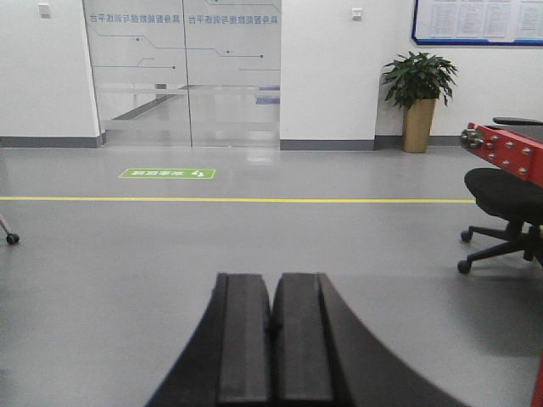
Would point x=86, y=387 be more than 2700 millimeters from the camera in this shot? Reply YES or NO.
NO.
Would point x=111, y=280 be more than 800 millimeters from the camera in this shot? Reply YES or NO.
YES.
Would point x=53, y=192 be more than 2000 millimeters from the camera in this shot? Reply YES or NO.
YES.
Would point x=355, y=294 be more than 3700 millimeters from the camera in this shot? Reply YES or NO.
NO.
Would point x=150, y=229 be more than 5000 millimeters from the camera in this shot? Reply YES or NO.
NO.
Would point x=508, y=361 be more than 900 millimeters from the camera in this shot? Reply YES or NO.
YES.
